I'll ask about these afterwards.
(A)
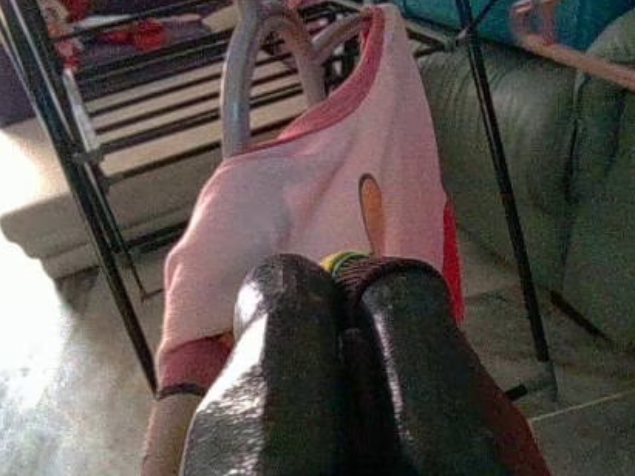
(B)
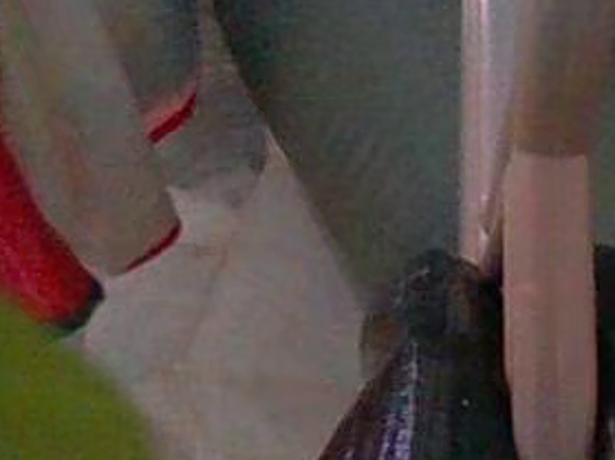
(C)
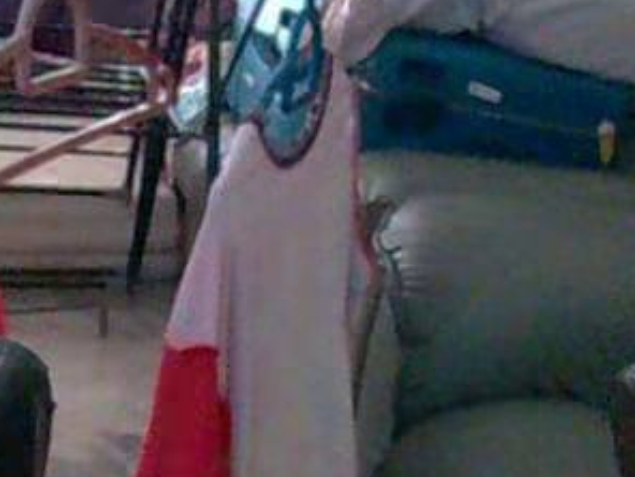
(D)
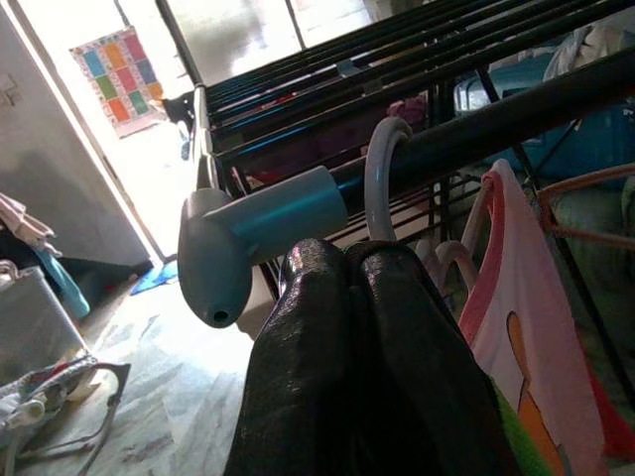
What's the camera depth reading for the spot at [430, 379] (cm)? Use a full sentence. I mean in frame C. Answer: The estimated depth of the spot at [430, 379] from the camera is 77.6cm.
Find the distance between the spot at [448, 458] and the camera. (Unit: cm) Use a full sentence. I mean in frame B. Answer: Relative to the camera, the spot at [448, 458] sits at a depth of 6.1cm.
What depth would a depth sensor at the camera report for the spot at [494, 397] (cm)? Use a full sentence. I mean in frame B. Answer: The picture puts the spot at [494, 397] at a depth of 6.7cm.
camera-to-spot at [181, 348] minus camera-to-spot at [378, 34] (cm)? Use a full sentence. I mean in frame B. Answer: The spot at [181, 348] is farther from the camera than the spot at [378, 34] by 33.2cm.
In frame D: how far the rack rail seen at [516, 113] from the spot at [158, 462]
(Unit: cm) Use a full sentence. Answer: The 3D distance between the rack rail seen at [516, 113] and the spot at [158, 462] comes to 132.0cm.
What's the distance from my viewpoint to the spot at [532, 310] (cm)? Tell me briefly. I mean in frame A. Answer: From the lens, the spot at [532, 310] is about 90.9cm away.
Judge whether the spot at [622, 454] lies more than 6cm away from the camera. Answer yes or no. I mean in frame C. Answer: yes
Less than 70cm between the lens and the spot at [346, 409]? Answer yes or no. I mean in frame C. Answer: yes
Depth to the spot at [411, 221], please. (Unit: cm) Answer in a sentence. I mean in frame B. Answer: The camera's distance to the spot at [411, 221] comes out to 53.0cm.
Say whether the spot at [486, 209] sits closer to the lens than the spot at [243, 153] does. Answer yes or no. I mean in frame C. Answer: no
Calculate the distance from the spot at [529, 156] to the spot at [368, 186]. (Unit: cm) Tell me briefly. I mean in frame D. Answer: Straight-line distance, the spot at [529, 156] to the spot at [368, 186]: 99.2cm.
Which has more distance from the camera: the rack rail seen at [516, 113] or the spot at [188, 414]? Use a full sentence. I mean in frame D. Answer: Between the spot at [188, 414] and the rack rail seen at [516, 113], the more distant from the lens is the spot at [188, 414].
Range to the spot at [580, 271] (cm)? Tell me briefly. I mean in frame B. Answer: The spot at [580, 271] is at a depth of 6.8cm.
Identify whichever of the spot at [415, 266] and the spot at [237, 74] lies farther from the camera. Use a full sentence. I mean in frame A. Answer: As for the spot at [415, 266] and the spot at [237, 74], the farther away is the spot at [237, 74].
